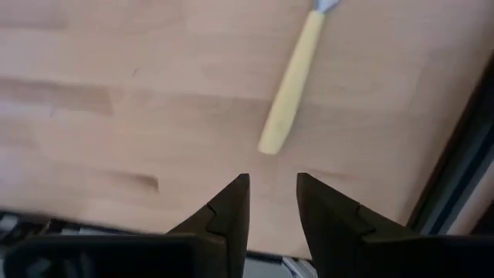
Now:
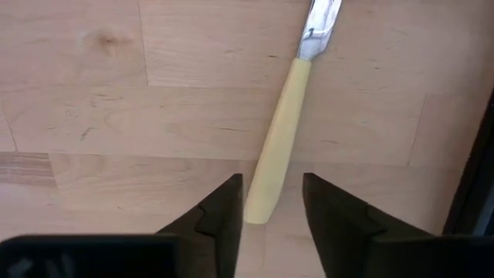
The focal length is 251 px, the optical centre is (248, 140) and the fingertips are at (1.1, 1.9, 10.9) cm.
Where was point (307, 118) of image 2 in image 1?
[318, 66]
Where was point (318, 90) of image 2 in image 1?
[330, 39]
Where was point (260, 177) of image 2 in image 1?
[274, 115]
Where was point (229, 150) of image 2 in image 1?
[250, 90]
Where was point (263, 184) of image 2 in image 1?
[275, 122]
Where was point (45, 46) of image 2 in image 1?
out of view
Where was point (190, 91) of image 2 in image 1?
[221, 36]
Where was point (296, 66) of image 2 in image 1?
[310, 19]
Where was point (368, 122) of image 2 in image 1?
[373, 72]
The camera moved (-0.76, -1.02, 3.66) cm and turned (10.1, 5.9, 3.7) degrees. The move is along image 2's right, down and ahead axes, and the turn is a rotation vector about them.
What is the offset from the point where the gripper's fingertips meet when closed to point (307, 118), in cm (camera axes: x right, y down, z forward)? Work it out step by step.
Match in image 1: (318, 66)
Lens distortion: small
Without the rotation = (318, 66) rotated by (-10.1, -5.9, -3.7) degrees = (286, 110)
Parallax in x = 286 − 307 = -21 px
Pixels from centre = 286 − 248 = 38 px
Depth = (focal length × move right − pixels from centre × move ahead) / parallax = (251 × (-0.76) − 38 × 3.66) / (-21) = (-190.76 − 139.08) / (-21) = -329.84 / (-21) = 15.7 cm
Right of the camera = (x − centre x) × depth / focal length = (307 − 248) × 15.7 / 251 = 3.7 cm
Down from the camera = (y − centre y) × depth / focal length = (118 − 140) × 15.7 / 251 = -1.4 cm
From the fingertips = (right, down, depth) − fingertips = (3.7, -1.4, 15.7) − (1.1, 1.9, 10.9) = (2.6, -3.3, 4.8) cm
Between the fingers? no
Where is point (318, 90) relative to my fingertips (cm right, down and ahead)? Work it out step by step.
Match in image 1: (330, 39)
Lens distortion: small
Without the rotation = (330, 39) rotated by (-10.1, -5.9, -3.7) degrees = (294, 86)
Parallax in x = 294 − 318 = -24 px
Pixels from centre = 294 − 248 = 46 px
Depth = (focal length × move right − pixels from centre × move ahead) / parallax = (251 × (-0.76) − 46 × 3.66) / (-24) = (-190.76 − 168.36) / (-24) = -359.12 / (-24) = 15.0 cm
Right of the camera = (x − centre x) × depth / focal length = (318 − 248) × 15.0 / 251 = 4.2 cm
Down from the camera = (y − centre y) × depth / focal length = (90 − 140) × 15.0 / 251 = -3.0 cm
From the fingertips = (right, down, depth) − fingertips = (4.2, -3.0, 15.0) − (1.1, 1.9, 10.9) = (3.1, -4.9, 4.1) cm
Between the fingers? no
